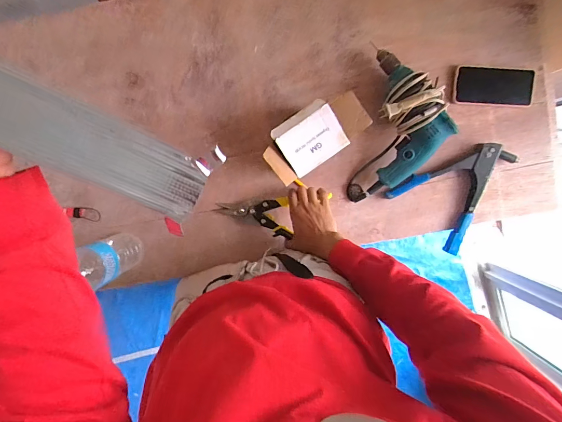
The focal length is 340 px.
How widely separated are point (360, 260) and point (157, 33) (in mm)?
619

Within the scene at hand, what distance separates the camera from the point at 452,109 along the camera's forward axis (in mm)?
716

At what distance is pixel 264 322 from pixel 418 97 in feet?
1.618

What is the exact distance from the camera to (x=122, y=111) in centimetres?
71.6

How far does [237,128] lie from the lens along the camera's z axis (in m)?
0.730

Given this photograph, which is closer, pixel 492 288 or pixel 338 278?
pixel 338 278

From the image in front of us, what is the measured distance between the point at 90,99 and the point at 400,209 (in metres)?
0.718

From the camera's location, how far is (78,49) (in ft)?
2.303

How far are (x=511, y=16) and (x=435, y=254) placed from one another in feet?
3.403

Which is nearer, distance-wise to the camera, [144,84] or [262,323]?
[262,323]

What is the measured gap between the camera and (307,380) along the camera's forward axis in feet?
1.092

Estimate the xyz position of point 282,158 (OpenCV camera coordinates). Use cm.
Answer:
(0.2, -9.8, 62.8)

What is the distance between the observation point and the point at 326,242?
2.033 ft

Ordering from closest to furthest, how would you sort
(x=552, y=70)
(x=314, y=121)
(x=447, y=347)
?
(x=447, y=347), (x=314, y=121), (x=552, y=70)

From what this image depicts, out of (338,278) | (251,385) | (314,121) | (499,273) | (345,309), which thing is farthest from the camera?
(499,273)

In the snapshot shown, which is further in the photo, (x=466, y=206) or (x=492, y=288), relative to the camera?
(x=492, y=288)

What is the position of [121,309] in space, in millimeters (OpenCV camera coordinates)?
(-356, 219, 749)

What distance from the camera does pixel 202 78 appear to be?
71.1cm

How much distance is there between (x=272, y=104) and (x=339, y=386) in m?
0.564

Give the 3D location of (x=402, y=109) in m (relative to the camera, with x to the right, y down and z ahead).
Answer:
(0.227, -0.190, 0.635)

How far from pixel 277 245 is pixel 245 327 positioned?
33.9 cm

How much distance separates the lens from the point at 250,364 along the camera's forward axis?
32.3 cm

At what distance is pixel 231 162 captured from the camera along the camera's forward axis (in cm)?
73.7
